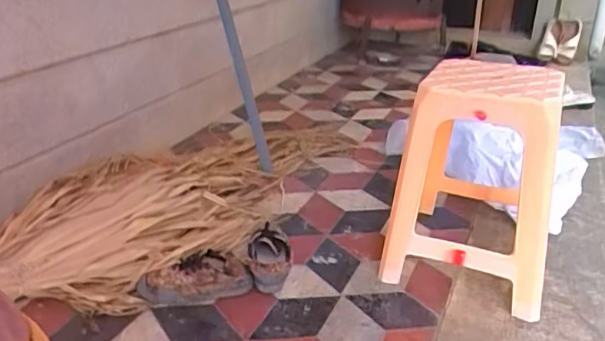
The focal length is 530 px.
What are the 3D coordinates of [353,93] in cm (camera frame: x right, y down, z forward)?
(21.8, -33.0, 226.1)

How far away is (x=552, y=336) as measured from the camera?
101.1cm

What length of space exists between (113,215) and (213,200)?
24.9 centimetres

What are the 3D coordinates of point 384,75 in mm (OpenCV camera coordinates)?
(350, -406, 2264)

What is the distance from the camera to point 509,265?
104.6cm

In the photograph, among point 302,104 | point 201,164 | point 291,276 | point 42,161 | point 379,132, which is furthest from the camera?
point 302,104

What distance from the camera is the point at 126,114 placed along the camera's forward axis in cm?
153.8

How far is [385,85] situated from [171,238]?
1.272 meters

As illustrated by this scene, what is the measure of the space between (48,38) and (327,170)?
835 mm

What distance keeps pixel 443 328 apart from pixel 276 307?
33.5 cm

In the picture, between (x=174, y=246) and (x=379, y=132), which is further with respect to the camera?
(x=379, y=132)

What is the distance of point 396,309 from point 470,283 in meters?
0.181

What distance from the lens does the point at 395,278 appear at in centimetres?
118.0

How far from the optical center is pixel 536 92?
3.090 feet

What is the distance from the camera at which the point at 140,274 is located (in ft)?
3.730

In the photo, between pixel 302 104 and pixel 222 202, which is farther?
pixel 302 104

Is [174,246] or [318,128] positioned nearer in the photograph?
[174,246]

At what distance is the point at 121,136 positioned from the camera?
1542 mm

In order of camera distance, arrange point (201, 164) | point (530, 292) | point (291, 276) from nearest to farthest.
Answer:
point (530, 292) < point (291, 276) < point (201, 164)

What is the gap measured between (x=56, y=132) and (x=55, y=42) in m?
0.238

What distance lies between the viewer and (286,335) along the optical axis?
1.030 meters

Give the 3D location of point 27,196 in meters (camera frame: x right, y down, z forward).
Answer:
(-0.668, 0.062, 1.285)

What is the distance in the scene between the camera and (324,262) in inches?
48.69
